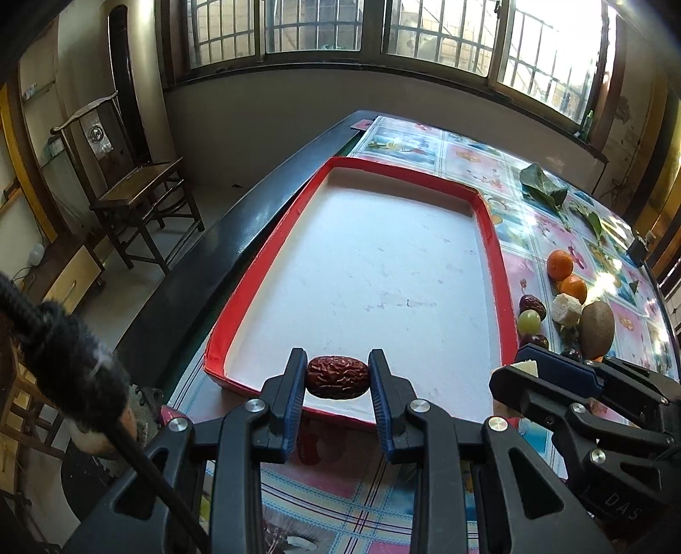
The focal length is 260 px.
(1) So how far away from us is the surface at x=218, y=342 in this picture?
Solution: Close to 15.4 cm.
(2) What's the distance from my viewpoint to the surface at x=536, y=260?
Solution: It's 25.0 cm away.
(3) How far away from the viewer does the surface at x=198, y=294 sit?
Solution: It's 19.9 cm away.
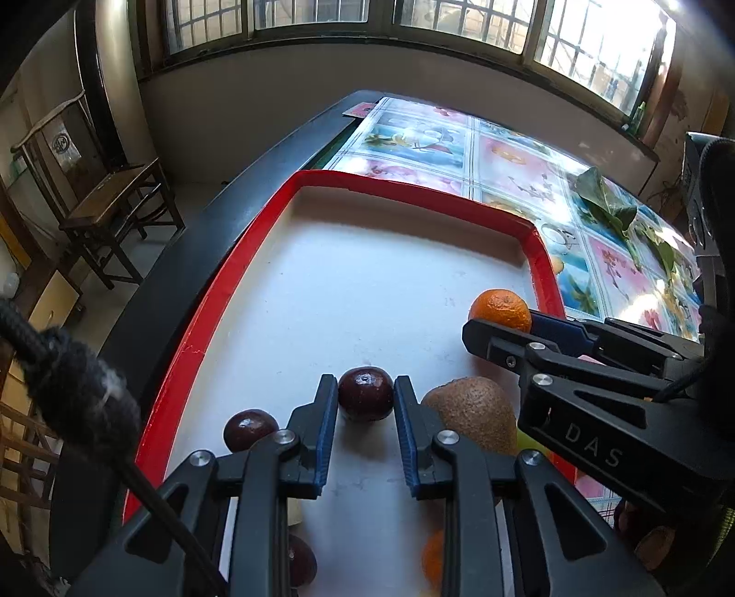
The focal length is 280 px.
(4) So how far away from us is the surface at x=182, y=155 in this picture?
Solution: Close to 121.4 cm.
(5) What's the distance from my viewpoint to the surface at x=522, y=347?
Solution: It's 10.3 cm away.
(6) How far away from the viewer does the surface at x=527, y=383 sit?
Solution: It's 7.4 cm away.
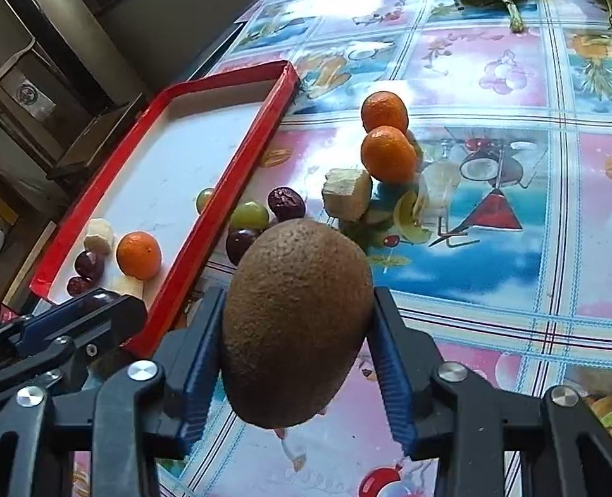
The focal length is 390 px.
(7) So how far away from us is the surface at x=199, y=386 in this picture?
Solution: Close to 7.5 cm.
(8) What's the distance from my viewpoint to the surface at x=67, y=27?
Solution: It's 133.7 cm away.
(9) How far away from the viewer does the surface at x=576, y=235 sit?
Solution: It's 16.7 cm away.
